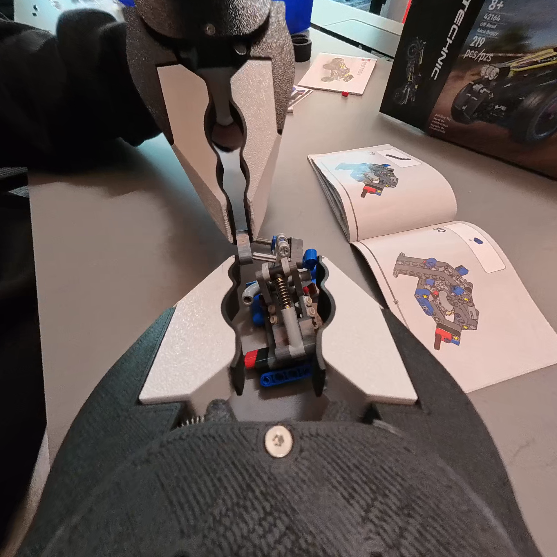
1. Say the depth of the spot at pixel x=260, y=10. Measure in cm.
Roughly 12.9 cm
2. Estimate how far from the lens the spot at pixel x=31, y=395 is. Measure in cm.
Roughly 18.5 cm
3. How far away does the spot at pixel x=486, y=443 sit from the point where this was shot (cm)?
Roughly 5.3 cm
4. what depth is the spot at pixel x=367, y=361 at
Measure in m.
Roughly 0.071 m
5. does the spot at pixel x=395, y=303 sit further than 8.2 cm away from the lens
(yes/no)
Yes
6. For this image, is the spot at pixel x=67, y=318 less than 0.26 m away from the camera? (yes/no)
Yes
